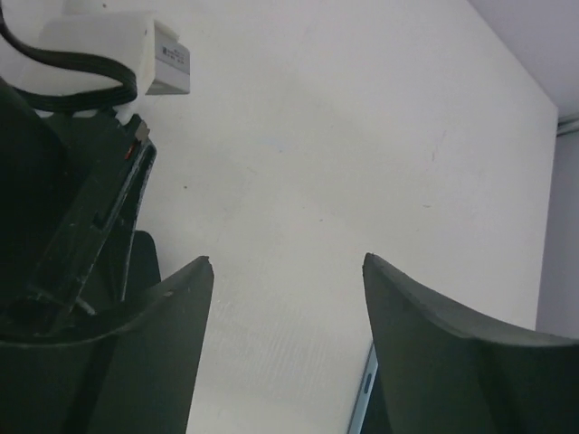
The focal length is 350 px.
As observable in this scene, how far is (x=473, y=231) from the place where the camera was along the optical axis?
47.2 centimetres

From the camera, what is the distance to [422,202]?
0.426 meters

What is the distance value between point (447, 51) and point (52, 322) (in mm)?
559

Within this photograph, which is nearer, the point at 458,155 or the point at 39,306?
the point at 39,306

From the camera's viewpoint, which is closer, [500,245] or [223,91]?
[223,91]

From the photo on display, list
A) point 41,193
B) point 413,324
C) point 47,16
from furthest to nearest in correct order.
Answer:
point 47,16, point 41,193, point 413,324

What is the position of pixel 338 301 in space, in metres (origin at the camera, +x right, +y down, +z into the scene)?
(0.047, 0.078, 0.346)

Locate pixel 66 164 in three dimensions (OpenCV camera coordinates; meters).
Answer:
(-0.078, -0.020, 0.121)

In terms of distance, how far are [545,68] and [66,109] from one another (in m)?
0.748

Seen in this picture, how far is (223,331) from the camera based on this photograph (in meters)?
0.285

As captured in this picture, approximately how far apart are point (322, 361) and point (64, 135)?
281 millimetres

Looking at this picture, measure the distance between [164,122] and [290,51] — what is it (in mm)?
154

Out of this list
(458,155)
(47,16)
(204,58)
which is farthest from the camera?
(458,155)

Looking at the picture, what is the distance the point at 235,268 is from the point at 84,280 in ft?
0.597

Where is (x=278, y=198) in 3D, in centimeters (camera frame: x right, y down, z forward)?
(-1.1, -2.1, 32.6)

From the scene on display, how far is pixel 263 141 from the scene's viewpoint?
12.77 inches

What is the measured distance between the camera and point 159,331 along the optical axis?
0.087m

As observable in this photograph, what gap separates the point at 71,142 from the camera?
0.127 m

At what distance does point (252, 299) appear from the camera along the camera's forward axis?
11.86 inches

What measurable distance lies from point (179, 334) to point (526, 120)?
67.7 cm

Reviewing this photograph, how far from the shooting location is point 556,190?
2.087ft

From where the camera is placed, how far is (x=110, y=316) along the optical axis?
8.4 centimetres
